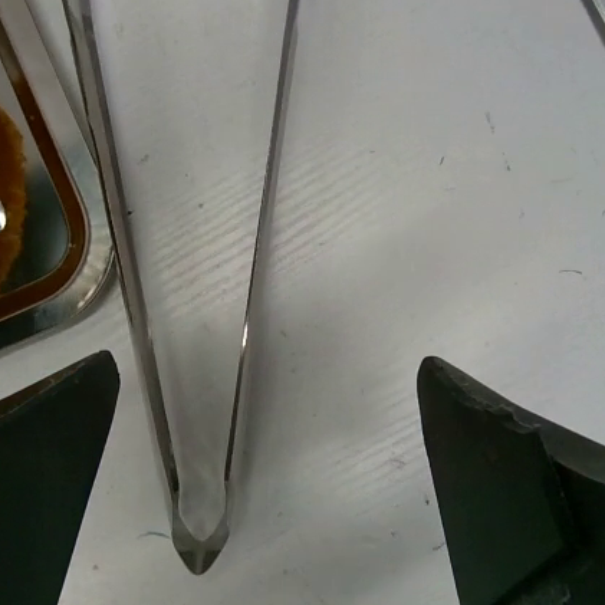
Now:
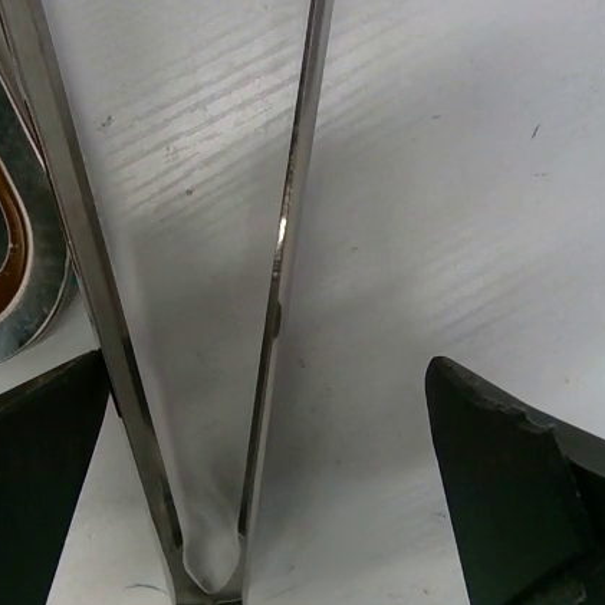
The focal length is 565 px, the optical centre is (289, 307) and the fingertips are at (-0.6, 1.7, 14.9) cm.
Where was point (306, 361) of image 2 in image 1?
[286, 330]
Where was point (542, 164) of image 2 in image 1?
[449, 182]
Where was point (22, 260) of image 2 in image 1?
[78, 255]
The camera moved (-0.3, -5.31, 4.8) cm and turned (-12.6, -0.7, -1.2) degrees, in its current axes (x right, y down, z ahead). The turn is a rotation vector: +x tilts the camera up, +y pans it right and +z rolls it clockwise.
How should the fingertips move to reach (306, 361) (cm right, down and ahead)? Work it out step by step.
Same point in image 1: (286, 330)
Lens distortion: small
With the camera's turn undone = (286, 330) rotated by (12.6, 0.7, 1.2) degrees = (294, 205)
Disparity in y = 205 - 361 = -156 px
Pixels from centre = 205 - 307 = -102 px
Depth = (focal length × move down - pixels from centre × move ahead) / disparity = (565 × (-5.31) - (-102) × 4.8) / (-156) = (-3000.15 - (-489.6)) / (-156) = -2510.55 / (-156) = 16.1 cm
Right of the camera = (x - centre x) × depth / focal length = (306 - 289) × 16.1 / 565 = 0.5 cm
Down from the camera = (y - centre y) × depth / focal length = (361 - 307) × 16.1 / 565 = 1.5 cm
From the fingertips = (right, down, depth) - fingertips = (0.5, 1.5, 16.1) - (-0.6, 1.7, 14.9) = (1.1, -0.2, 1.2) cm
If I closed now, would that point be between the fingertips? maybe
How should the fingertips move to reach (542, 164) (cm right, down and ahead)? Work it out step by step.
Same point in image 1: (449, 182)
Lens distortion: small
With the camera's turn undone = (449, 182) rotated by (12.6, 0.7, 1.2) degrees = (473, 46)
Disparity in y = 46 - 164 = -118 px
Pixels from centre = 46 - 307 = -261 px
Depth = (focal length × move down - pixels from centre × move ahead) / disparity = (565 × (-5.31) - (-261) × 4.8) / (-118) = (-3000.15 - (-1252.8)) / (-118) = -1747.35 / (-118) = 14.8 cm
Right of the camera = (x - centre x) × depth / focal length = (542 - 289) × 14.8 / 565 = 6.6 cm
Down from the camera = (y - centre y) × depth / focal length = (164 - 307) × 14.8 / 565 = -3.7 cm
From the fingertips = (right, down, depth) - fingertips = (6.6, -3.7, 14.8) - (-0.6, 1.7, 14.9) = (7.2, -5.4, -0.1) cm
If I closed now, would that point be between the fingertips? no
